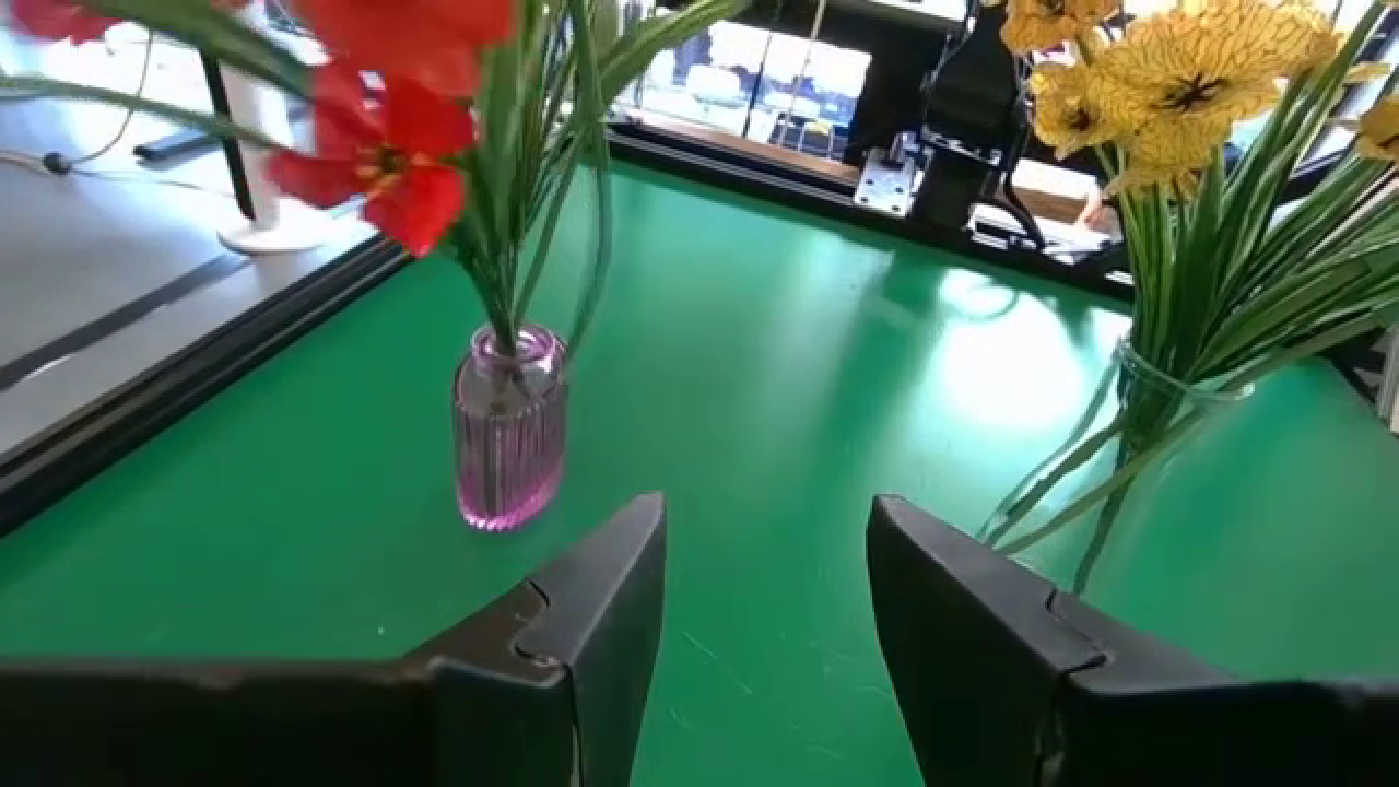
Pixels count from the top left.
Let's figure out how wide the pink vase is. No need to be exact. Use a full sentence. A grasp on the pink vase requires a jaw opening of about 5cm.
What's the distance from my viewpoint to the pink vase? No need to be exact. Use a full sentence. The distance from the camera to the pink vase comes out to 29cm.
